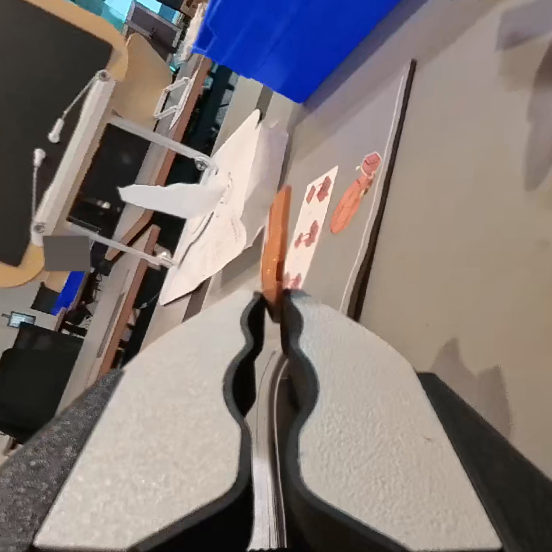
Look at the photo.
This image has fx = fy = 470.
what depth is the spot at (137, 141) at
259.1 centimetres
Which is farther from the spot the photo was taken from, the spot at (255, 514) or the spot at (388, 175)?
the spot at (388, 175)
Say how far the spot at (137, 141) is from the spot at (528, 147).
262.1 centimetres
Determine whether the spot at (528, 147) is positioned farther from the camera than the spot at (83, 476). Answer yes or no.
yes
Say the depth of the spot at (509, 66).
22.1 centimetres
Could you check if the spot at (175, 239) is closer to the camera than 500 centimetres? Answer yes or no.
yes
